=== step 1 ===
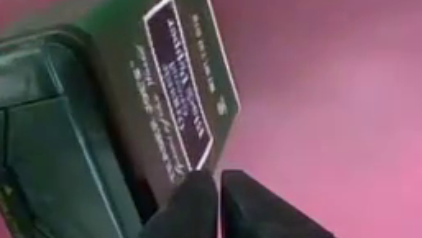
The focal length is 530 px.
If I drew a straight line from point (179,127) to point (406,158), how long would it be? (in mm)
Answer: Approximately 86 millimeters.
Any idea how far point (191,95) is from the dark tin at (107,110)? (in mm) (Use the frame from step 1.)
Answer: Best guess: 43 millimeters.
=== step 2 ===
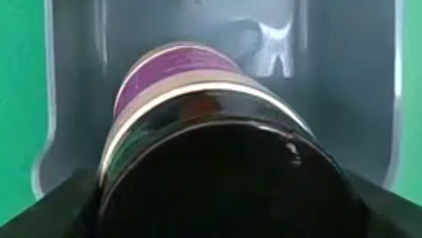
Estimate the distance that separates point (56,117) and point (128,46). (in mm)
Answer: Looks like 46 millimeters.
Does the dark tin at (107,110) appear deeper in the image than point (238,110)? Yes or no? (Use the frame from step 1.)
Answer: no
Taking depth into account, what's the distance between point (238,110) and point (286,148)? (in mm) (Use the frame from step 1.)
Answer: Estimated: 21 millimeters.
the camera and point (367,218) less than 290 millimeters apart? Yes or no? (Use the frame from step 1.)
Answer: yes
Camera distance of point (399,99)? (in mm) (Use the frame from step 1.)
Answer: The depth is 166 millimeters.
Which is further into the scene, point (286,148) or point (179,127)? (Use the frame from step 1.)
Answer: Point (286,148) is the more distant one.
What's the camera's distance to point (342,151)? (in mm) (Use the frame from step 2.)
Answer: Maybe 177 millimeters.
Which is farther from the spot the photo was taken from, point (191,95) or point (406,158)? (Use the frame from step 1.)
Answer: My answer is point (406,158).
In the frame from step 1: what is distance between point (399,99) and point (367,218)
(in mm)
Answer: Roughly 46 millimeters in a straight line.
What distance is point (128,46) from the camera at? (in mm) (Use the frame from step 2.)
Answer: Its depth is about 199 millimeters.
